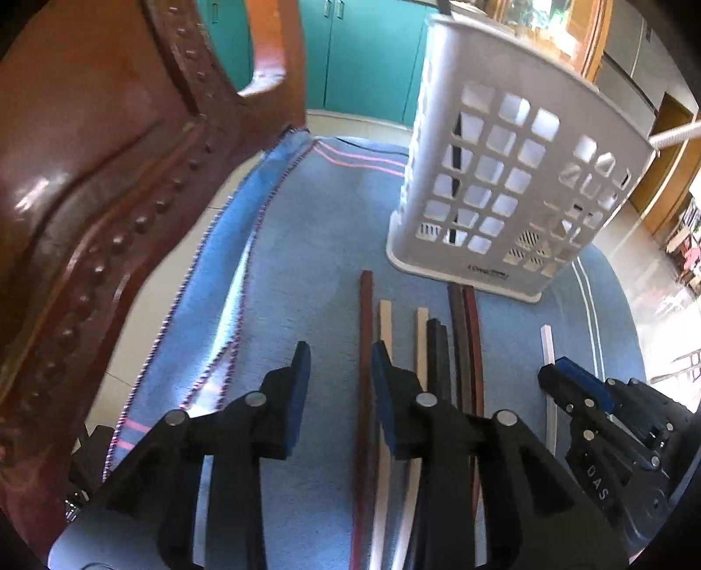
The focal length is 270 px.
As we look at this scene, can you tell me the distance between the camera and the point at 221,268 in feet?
0.489

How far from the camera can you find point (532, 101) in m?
0.071

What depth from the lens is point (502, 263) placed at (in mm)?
154

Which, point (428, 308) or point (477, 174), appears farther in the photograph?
point (428, 308)

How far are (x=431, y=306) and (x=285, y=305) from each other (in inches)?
3.57

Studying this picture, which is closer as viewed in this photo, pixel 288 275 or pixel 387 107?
pixel 288 275

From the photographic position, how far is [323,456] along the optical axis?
0.356 ft

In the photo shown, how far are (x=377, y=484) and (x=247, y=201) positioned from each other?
0.181 metres

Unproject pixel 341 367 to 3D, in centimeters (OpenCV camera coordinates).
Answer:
(0.1, 4.4, 13.6)

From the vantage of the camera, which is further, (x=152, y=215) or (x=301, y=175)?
(x=301, y=175)

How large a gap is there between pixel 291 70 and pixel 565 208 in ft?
0.677

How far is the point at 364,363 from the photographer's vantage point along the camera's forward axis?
13.9 centimetres

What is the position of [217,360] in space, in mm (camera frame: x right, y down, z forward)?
(-63, 39, 124)

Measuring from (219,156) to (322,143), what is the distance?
137 mm

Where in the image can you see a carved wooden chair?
(87, 176)

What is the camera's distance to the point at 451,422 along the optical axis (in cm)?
6.5

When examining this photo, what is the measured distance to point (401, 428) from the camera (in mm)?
68

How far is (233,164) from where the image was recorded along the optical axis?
13.0 cm
